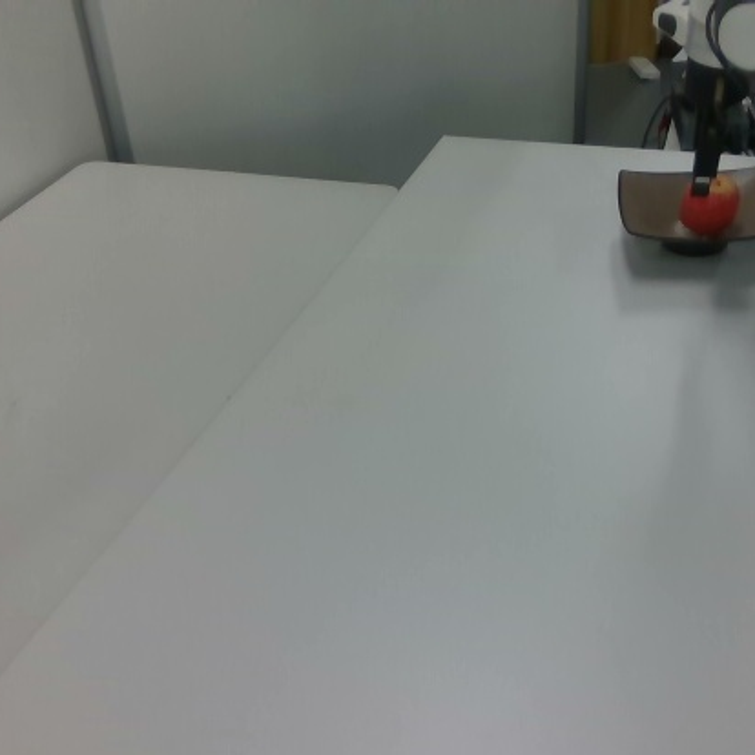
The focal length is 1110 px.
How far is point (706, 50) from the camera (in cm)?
121.7
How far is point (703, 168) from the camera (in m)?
1.304
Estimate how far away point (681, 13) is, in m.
1.239
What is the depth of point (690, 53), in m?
1.239
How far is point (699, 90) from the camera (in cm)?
126.4
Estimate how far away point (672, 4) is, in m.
1.269
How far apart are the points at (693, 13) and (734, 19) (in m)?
0.143
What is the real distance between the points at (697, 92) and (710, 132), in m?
0.048
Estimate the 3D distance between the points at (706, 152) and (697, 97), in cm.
6.2
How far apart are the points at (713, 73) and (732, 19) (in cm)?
17.1
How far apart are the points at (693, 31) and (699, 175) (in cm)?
16.5
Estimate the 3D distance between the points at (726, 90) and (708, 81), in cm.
2.4
